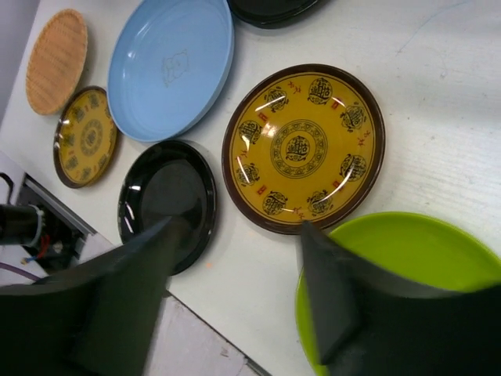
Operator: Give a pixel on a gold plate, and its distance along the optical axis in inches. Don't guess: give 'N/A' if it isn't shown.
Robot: (304,149), 10.9 inches
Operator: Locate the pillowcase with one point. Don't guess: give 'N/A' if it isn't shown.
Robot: N/A
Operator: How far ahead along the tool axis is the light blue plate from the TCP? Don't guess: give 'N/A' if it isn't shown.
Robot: ~11.0 inches
